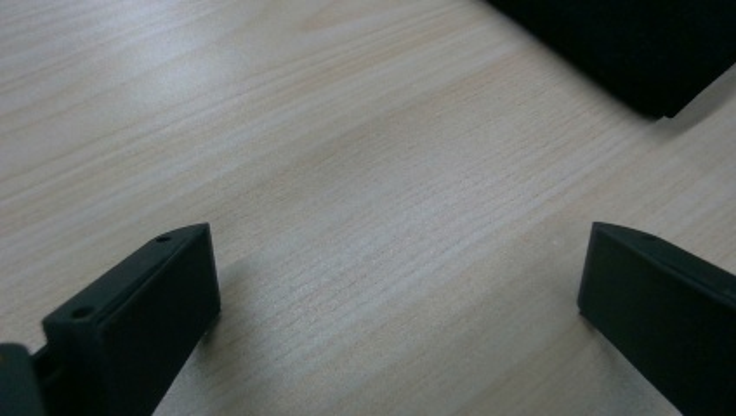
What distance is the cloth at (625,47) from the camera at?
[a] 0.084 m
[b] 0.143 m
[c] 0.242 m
[b] 0.143 m
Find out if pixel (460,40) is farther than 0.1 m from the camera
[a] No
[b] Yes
[b] Yes
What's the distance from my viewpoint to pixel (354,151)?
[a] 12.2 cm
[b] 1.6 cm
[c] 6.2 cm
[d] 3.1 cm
[a] 12.2 cm
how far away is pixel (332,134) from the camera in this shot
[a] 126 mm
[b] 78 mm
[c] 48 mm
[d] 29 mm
[a] 126 mm
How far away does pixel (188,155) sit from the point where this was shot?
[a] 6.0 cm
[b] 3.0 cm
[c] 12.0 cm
[c] 12.0 cm
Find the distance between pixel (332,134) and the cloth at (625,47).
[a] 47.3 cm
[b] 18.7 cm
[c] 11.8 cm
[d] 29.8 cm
[c] 11.8 cm
